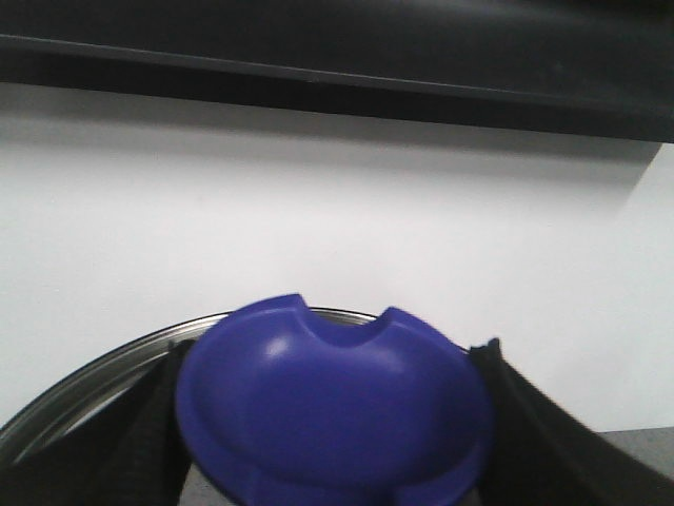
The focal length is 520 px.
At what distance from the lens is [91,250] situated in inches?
14.00

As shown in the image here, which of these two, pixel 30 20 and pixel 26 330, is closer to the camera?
pixel 30 20

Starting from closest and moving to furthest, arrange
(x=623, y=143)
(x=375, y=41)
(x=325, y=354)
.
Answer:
(x=325, y=354) < (x=375, y=41) < (x=623, y=143)

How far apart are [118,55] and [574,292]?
404 millimetres

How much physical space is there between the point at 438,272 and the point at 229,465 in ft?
1.180

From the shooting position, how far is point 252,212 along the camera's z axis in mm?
373

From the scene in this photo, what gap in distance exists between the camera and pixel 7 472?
0.213ft

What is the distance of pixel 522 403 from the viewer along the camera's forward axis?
0.086m

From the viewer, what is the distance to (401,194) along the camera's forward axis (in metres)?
0.394

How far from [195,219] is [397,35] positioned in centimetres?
18.2

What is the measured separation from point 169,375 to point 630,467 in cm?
7.3

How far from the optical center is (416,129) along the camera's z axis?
1.242ft

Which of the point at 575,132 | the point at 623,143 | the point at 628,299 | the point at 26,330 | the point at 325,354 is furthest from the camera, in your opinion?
the point at 628,299

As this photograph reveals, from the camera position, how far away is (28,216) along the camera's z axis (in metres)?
0.338

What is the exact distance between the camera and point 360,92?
11.44 inches

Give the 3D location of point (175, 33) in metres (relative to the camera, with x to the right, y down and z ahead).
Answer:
(-0.083, -0.102, 0.268)

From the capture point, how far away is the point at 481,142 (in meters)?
0.395

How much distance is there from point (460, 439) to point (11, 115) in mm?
327

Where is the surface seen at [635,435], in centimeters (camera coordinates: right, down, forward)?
(29.6, 20.2, 52.0)

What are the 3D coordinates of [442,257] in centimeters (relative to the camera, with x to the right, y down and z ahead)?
(8.6, 2.1, 42.3)

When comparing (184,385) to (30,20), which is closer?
(184,385)

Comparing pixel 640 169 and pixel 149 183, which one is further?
pixel 640 169

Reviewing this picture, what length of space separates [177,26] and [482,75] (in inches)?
6.95
